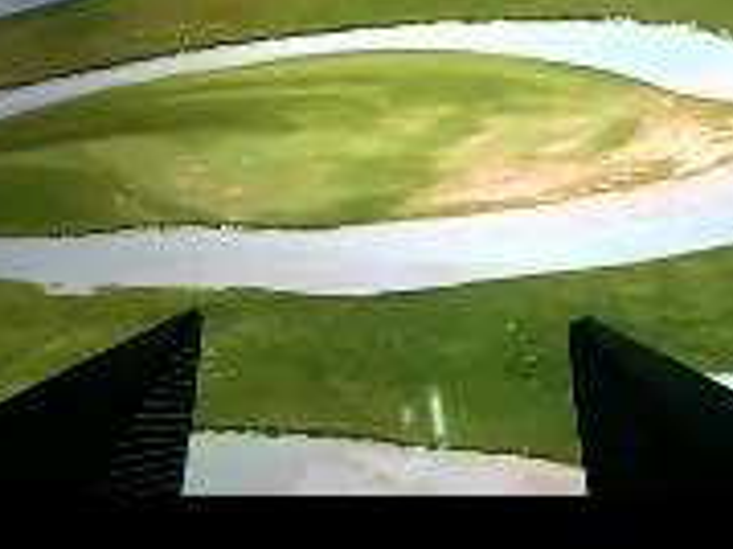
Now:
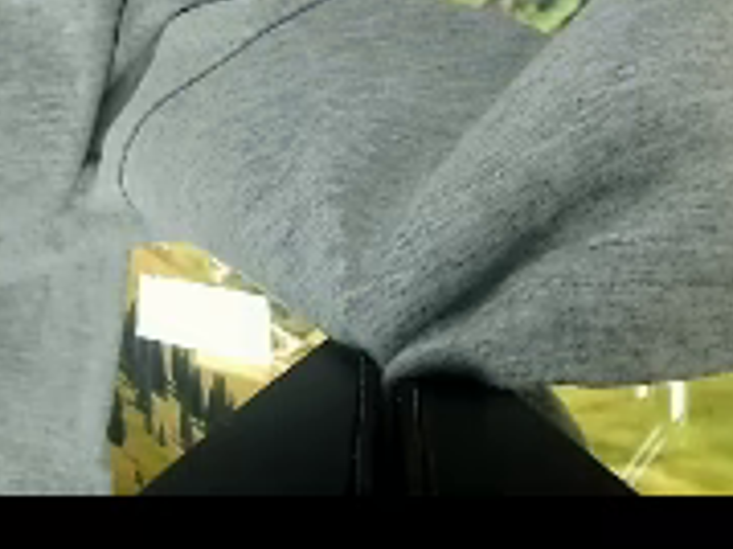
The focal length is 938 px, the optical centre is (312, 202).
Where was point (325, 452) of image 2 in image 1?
on the gripper
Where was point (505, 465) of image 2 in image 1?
on the gripper
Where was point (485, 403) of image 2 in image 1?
on the gripper
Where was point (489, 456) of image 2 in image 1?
on the gripper
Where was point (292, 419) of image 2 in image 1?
on the gripper
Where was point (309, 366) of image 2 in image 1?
on the gripper
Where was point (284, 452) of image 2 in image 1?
on the gripper
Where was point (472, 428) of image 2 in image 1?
on the gripper
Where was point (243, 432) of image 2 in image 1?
on the gripper
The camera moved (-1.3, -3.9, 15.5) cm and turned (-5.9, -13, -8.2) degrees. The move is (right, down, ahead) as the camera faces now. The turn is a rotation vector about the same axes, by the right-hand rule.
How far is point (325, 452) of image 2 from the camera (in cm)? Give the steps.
Same point in image 1: it moves with the camera, so can't triangulate
Estimated depth ≈ 10.9 cm
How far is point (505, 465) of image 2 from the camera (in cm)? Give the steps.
Same point in image 1: it moves with the camera, so can't triangulate
Estimated depth ≈ 10.5 cm
